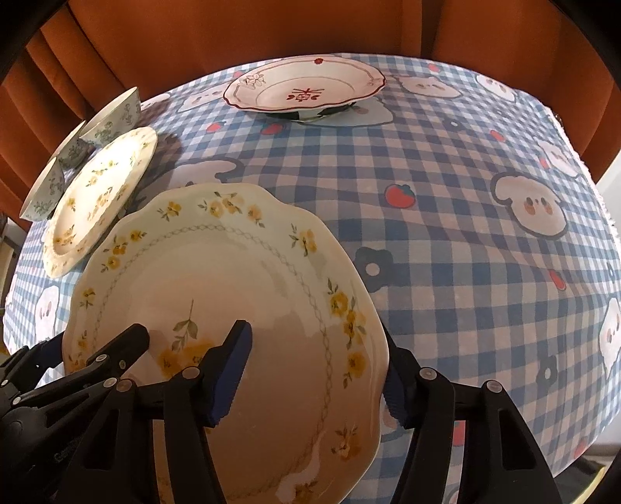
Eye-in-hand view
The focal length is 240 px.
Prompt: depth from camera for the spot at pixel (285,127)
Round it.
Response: about 8 in

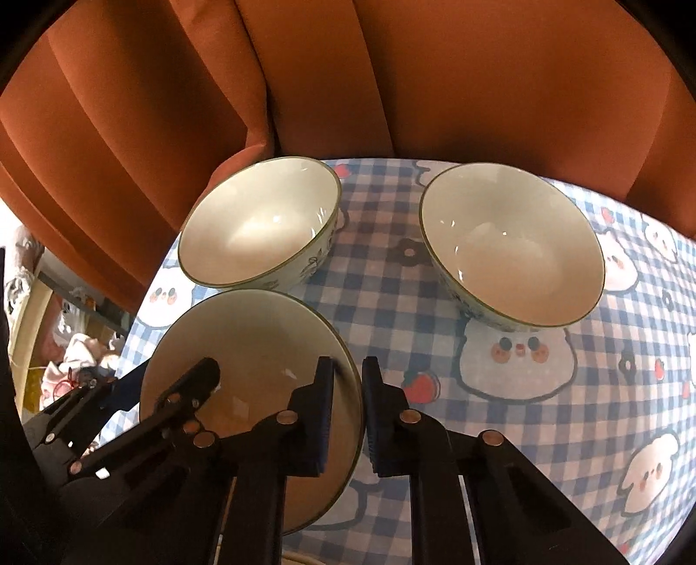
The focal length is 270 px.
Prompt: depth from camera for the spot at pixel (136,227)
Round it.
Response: about 14 in

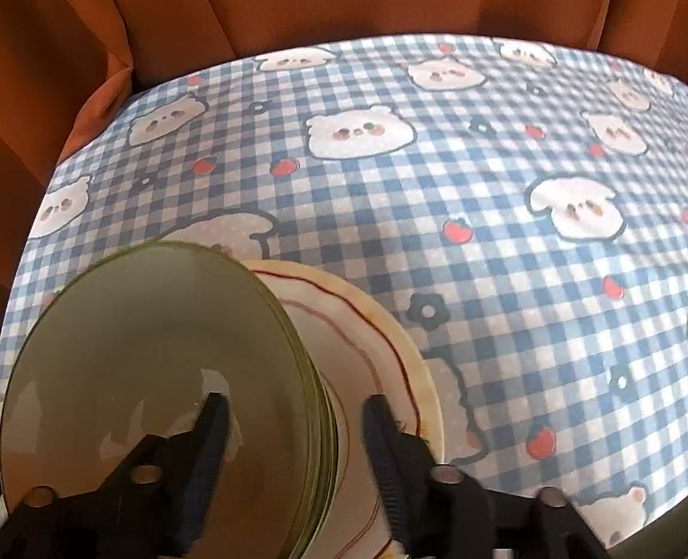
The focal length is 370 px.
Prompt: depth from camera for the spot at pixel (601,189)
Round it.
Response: about 12 in

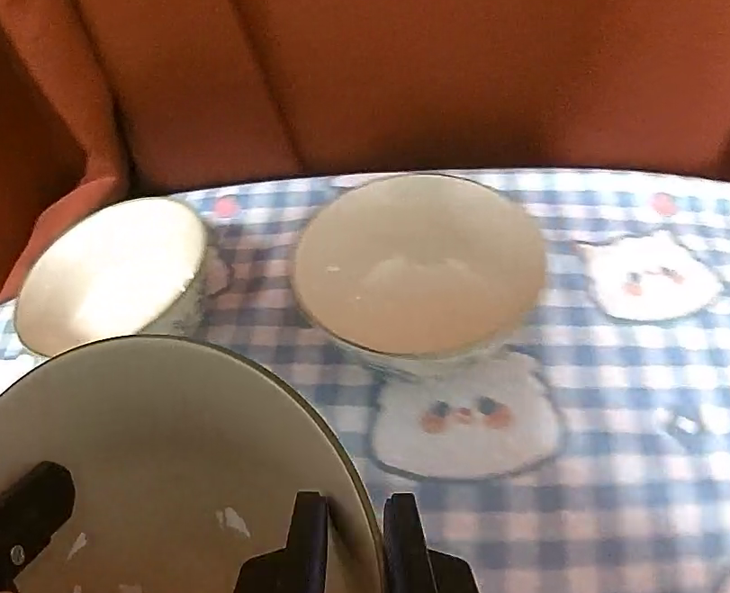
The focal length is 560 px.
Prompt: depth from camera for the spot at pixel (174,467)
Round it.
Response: about 5 in

